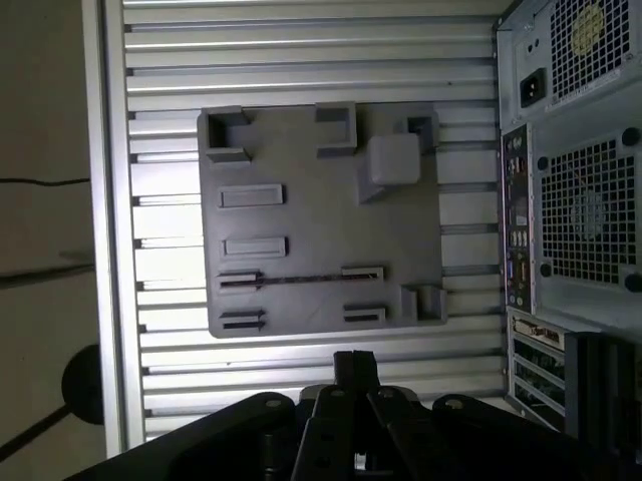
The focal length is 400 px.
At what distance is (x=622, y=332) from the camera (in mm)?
232

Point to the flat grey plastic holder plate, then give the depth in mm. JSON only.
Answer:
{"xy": [302, 210], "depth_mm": 360}

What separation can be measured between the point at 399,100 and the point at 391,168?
0.172 meters

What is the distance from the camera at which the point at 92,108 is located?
360 mm

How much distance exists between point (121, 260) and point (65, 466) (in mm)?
1208

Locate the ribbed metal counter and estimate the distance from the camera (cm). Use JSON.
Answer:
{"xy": [302, 51], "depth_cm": 36.4}

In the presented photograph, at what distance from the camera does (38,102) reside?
1.157 m

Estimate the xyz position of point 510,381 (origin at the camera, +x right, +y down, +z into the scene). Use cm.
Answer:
(17.5, 12.7, 36.6)

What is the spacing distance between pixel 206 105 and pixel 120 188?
0.360 ft

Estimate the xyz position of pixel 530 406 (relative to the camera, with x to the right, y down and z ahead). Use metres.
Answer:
(0.178, 0.138, 0.334)

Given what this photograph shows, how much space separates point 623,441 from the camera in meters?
0.225

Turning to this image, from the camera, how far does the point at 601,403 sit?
0.233 metres

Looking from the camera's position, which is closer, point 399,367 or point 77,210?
point 399,367

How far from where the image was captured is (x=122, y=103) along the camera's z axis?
361mm

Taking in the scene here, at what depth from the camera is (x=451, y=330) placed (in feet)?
1.230

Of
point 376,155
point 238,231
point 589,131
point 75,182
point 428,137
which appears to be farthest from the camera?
point 75,182

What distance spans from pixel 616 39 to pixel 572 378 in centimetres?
21.2

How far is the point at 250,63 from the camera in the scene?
0.364 m

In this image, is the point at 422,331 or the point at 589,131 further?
the point at 422,331
